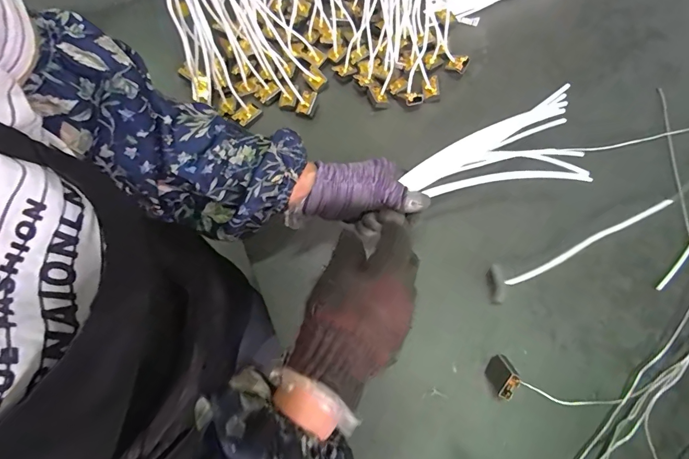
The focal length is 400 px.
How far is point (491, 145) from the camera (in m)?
0.434
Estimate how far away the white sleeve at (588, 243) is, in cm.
48.4
